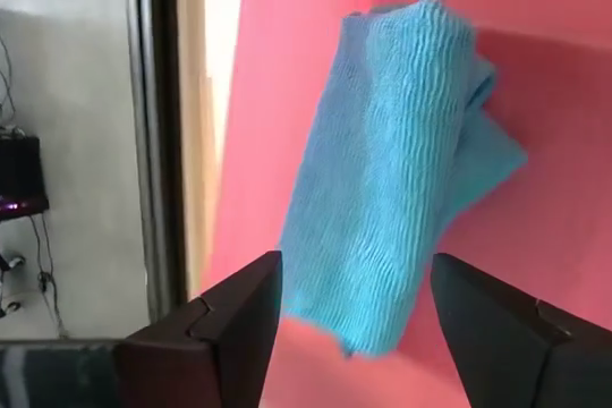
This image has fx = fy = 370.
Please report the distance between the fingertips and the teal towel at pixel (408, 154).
about 4.4 cm
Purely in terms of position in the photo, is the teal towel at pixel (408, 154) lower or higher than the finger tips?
higher
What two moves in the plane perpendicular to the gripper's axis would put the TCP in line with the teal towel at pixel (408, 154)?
right 1.6 cm; up 3.0 cm
